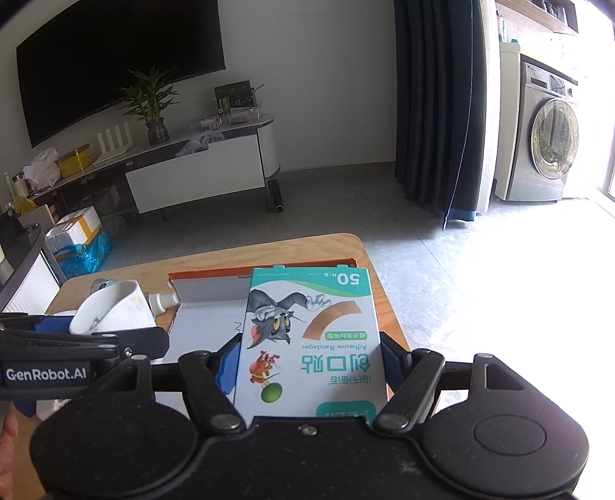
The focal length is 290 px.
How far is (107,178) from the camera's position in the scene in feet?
3.88

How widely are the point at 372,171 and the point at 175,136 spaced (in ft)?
3.55

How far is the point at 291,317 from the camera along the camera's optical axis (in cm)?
12.0

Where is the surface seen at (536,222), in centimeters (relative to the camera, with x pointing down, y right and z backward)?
(-24.3, 117.6, -112.3)

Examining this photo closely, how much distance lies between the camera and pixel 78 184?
1085 mm

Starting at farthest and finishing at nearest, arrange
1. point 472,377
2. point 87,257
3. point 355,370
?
point 87,257 > point 355,370 > point 472,377

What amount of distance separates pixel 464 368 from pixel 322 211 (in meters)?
1.25

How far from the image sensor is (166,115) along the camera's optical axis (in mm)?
1209

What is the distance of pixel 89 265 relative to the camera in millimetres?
1031

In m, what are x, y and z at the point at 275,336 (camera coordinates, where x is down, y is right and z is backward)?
(0.027, -0.014, -0.115)

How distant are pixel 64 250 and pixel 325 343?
1.40 metres

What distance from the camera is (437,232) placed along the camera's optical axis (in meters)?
1.09

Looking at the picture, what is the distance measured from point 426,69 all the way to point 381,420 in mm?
1276

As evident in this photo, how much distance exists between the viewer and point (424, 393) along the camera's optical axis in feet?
0.21

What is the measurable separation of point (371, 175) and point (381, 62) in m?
0.66

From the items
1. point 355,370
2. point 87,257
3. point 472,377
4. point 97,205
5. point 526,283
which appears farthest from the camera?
point 97,205

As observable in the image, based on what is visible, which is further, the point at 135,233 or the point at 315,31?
the point at 135,233

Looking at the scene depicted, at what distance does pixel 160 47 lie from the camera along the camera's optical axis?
93.0 cm

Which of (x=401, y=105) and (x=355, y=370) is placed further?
(x=401, y=105)

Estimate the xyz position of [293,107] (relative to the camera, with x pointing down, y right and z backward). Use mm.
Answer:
(-833, -81, -1314)

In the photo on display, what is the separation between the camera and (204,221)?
1329 mm

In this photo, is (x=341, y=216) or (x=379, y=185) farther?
(x=379, y=185)

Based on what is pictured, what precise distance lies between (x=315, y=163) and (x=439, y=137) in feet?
2.43
